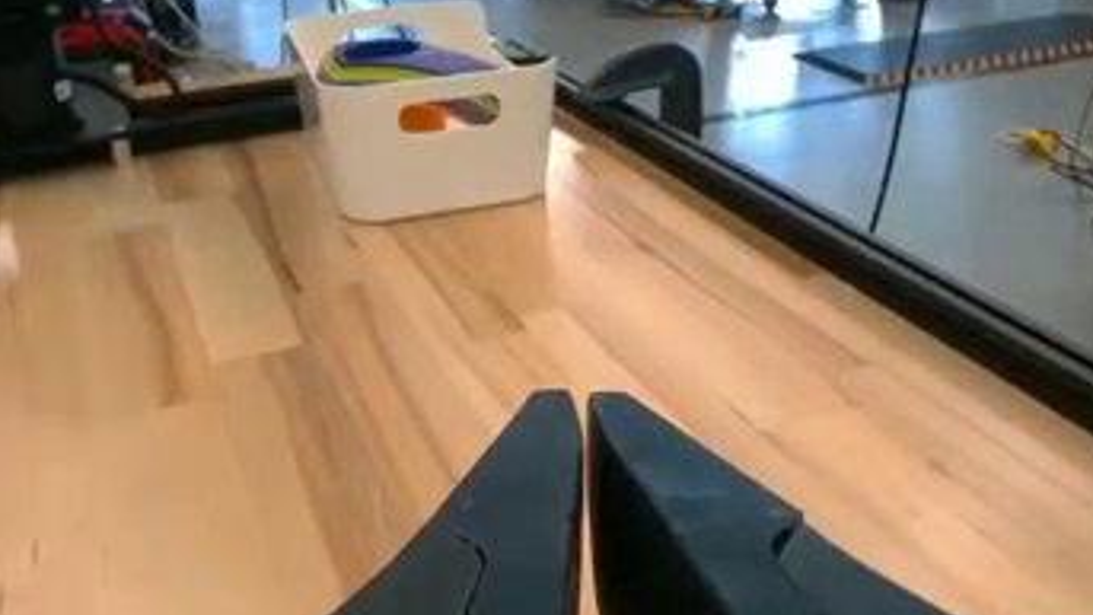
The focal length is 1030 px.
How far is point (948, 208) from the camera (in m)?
2.642
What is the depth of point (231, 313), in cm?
49.2
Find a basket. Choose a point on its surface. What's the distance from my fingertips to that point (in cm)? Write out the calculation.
Where the fingertips would meet: at (588, 430), depth ≈ 10.9 cm
Basket: at (498, 144), depth ≈ 59.6 cm
Ahead = object depth - fingertip depth = 59.6 - 10.9 = 48.7 cm
Right of the fingertips ≈ -0.5 cm
Down from the fingertips ≈ -8.2 cm
Distance = √(ahead² + right² + down²) = √(48.7² + (-0.5)² + (-8.2)²) = 49.4 cm
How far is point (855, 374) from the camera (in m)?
0.423
